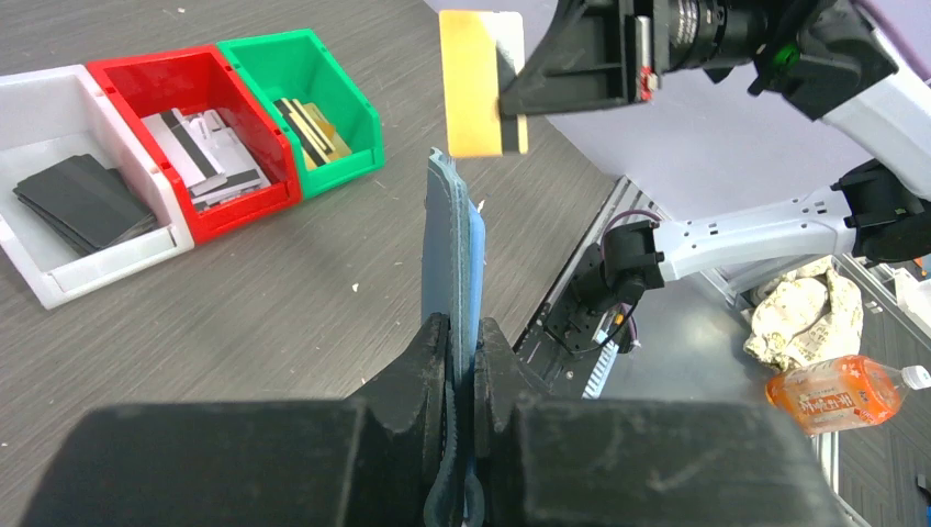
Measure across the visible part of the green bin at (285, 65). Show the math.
True size ≈ 18.4 cm
Edges: (272, 34), (353, 178)
Size in the image = √((353 - 272)² + (178 - 34)²) = 165 px
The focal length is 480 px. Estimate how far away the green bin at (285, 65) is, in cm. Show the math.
Distance = focal length · true size / size in the image = 480 · 18.4 / 165 = 53.5 cm
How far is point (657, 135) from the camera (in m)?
0.806
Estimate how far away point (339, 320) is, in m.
0.510
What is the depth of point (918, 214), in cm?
44.3
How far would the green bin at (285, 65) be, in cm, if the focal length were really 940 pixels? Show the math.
Distance = focal length · true size / size in the image = 940 · 18.4 / 165 = 104.8 cm
